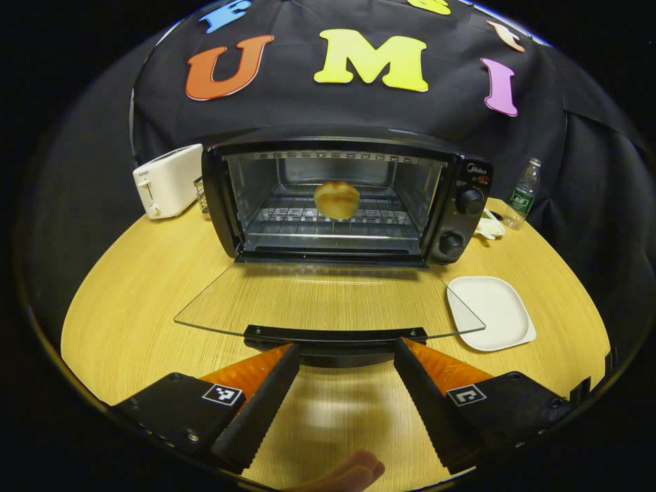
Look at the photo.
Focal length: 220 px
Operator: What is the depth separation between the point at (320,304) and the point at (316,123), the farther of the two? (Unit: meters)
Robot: 0.240
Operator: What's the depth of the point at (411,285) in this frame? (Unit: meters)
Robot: 0.275
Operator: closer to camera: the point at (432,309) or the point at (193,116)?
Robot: point at (432,309)
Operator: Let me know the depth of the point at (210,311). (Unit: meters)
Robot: 0.243
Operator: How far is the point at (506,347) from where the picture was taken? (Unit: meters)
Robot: 0.170
